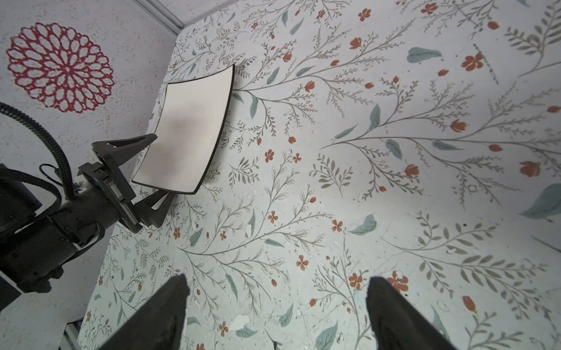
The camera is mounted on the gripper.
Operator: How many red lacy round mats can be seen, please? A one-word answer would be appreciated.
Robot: One
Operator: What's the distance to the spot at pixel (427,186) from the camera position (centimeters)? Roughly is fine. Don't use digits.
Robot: Twenty-one centimetres
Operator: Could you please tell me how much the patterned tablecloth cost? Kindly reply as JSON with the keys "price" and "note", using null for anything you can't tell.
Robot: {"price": null, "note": "The photo doesn't show what the tablecloth cost, so I can't tell."}
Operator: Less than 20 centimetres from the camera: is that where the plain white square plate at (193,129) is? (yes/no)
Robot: No
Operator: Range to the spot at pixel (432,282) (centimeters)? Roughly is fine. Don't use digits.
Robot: Nineteen centimetres
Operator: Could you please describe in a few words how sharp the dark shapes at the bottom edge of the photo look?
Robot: Blurry and out of focus.
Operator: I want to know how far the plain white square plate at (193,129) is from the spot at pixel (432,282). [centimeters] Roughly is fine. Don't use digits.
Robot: Forty centimetres
